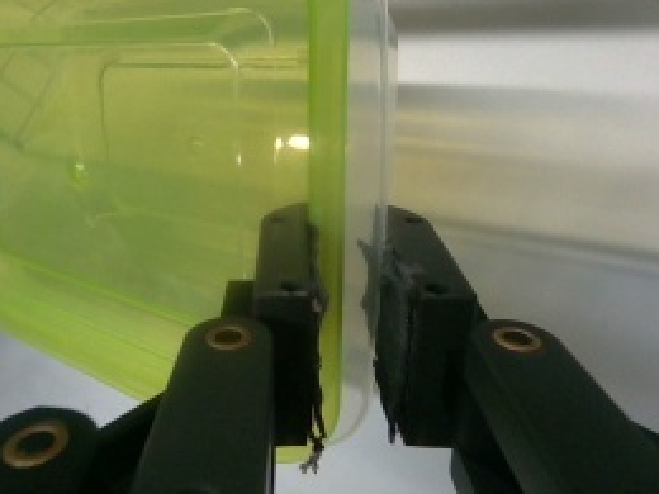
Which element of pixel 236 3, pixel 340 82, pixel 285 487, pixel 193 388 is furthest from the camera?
pixel 285 487

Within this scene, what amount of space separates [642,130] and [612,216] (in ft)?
0.099

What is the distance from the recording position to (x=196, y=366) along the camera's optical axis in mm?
65

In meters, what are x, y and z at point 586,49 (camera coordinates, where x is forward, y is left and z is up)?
(0.193, -0.088, 0.068)

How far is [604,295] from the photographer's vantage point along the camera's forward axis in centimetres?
17.4

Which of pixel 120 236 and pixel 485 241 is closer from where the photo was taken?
pixel 120 236

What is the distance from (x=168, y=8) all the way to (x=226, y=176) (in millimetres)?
47

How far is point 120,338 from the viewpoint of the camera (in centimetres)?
17.2

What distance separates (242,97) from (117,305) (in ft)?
0.271

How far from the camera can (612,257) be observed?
0.175 meters

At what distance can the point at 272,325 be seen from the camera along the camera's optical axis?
0.076 meters

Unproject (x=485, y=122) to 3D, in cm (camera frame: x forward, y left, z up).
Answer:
(19.8, -5.5, 4.4)

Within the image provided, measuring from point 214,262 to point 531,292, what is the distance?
0.332 feet

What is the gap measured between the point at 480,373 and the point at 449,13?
191 millimetres

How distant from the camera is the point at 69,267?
0.596 feet

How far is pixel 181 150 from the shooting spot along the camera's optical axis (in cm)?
15.9

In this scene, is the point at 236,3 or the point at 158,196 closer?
the point at 236,3

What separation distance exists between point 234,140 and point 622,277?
0.123 m

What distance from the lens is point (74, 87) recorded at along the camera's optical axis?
16.1 cm

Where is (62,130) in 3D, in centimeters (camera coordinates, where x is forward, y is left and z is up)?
(16.6, 8.4, 3.7)

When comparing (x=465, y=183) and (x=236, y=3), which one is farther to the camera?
(x=465, y=183)

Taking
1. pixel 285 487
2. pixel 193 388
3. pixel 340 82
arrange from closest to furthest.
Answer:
pixel 193 388 < pixel 340 82 < pixel 285 487

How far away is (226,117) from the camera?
14.7cm
